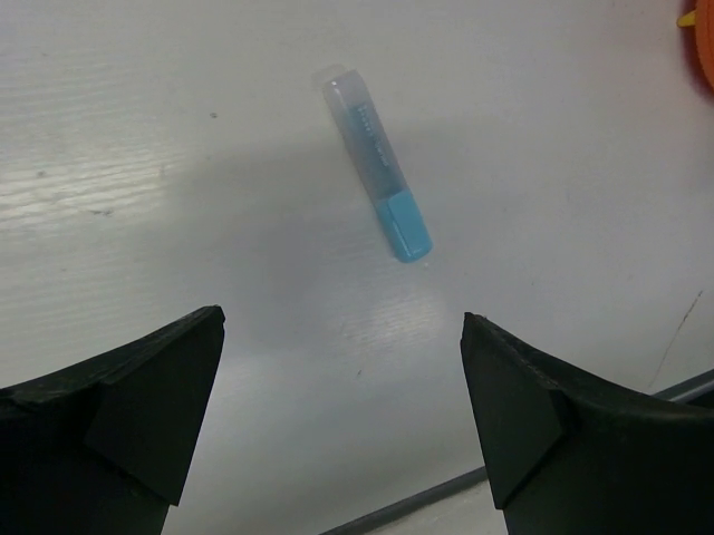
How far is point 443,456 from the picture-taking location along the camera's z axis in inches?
12.70

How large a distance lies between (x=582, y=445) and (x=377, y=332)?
0.717 feet

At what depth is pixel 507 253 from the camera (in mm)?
309

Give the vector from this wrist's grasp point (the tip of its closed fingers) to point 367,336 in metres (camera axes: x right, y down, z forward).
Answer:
(0.013, 0.025, 0.134)

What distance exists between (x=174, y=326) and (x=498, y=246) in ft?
0.78

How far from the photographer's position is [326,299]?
0.883 feet

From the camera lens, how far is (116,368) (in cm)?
9.1

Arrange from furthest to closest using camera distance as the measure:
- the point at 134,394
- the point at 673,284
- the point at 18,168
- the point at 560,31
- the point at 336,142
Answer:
the point at 673,284, the point at 560,31, the point at 336,142, the point at 18,168, the point at 134,394

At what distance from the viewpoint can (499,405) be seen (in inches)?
4.25

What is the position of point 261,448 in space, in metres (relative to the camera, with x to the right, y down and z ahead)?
(-0.059, 0.110, 0.272)

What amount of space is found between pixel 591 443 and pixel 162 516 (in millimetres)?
100

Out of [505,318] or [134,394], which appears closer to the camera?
[134,394]

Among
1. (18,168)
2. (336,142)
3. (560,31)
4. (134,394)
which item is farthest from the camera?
(560,31)

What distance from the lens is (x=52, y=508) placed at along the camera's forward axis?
72 millimetres

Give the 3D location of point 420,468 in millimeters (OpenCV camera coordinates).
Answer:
(46, 143, 317)

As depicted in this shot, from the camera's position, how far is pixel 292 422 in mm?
276

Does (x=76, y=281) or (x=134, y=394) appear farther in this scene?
(x=76, y=281)

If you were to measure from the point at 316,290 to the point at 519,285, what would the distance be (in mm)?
152

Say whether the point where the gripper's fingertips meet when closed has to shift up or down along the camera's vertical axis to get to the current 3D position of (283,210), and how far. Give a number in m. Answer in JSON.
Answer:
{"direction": "up", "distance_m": 0.052}

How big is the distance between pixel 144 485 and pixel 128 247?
0.524ft

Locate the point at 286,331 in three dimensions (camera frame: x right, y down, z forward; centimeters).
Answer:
(-4.3, 3.6, 26.4)

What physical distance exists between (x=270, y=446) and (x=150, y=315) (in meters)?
0.11

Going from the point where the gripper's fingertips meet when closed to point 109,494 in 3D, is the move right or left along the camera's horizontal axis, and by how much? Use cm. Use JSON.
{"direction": "left", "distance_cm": 4.2}

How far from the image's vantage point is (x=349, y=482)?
0.30 meters

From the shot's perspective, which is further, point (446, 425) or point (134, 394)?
point (446, 425)

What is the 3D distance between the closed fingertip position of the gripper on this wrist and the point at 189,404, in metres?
0.05

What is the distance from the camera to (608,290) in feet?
1.15
